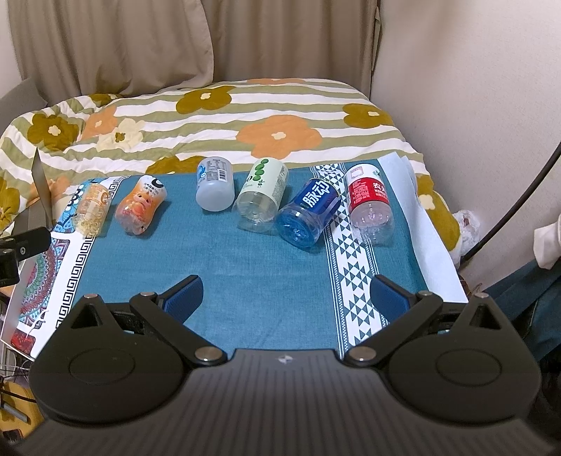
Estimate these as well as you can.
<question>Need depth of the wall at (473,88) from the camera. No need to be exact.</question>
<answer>57 cm</answer>
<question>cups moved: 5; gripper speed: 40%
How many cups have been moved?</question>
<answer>5 cups</answer>
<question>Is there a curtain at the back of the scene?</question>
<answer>Yes, there is.</answer>
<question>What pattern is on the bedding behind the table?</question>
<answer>Flowers and wavy stripes</answer>
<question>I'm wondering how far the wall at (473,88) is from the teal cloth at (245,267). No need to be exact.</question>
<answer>82 cm</answer>
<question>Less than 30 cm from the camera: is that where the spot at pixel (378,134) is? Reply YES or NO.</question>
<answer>NO</answer>
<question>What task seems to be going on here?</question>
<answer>Picking up or arranging plastic cups</answer>
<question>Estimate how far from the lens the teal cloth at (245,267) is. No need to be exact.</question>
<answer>35 cm</answer>
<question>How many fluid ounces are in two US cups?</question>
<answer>Two US cups hold 16 US fluid ounces.</answer>
